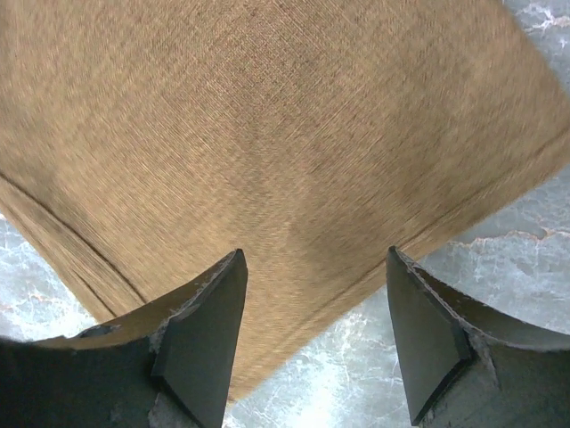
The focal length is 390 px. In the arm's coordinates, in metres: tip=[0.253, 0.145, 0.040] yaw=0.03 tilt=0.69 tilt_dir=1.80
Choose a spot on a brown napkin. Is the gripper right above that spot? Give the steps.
Brown napkin: pixel (309, 133)
Going straight down, the gripper lands at: (328, 236)
Error right in the image ≈ -0.009 m
Error up in the image ≈ 0.047 m
Image right, in the arm's axes = (cos(yaw), sin(yaw)) = (cos(0.03), sin(0.03)) = (1.000, 0.030)
Image up, in the arm's axes = (-sin(yaw), cos(yaw)) = (-0.030, 1.000)
Move = error right * image right + error up * image up = -0.009 * (1.000, 0.030) + 0.047 * (-0.030, 1.000) = (-0.010, 0.047) m
Goal = tip + move = (0.253, 0.145) + (-0.010, 0.047) = (0.243, 0.192) m
Distance to move = sqrt((-0.010)^2 + 0.047^2) = 0.048 m
Lined up (within 0.02 m)? 0.048 >= 0.02, so no
